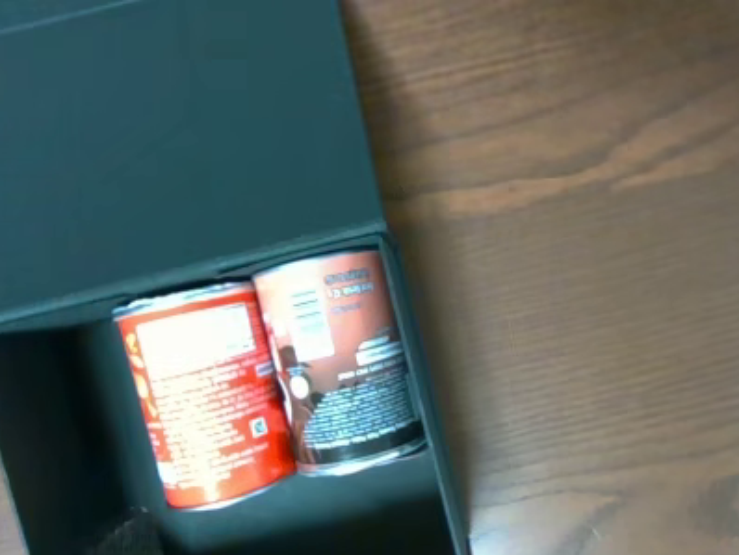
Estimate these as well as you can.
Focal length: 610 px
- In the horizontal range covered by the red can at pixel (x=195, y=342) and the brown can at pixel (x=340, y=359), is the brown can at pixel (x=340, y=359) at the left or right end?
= right
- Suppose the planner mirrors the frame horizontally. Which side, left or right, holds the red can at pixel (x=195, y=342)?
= right
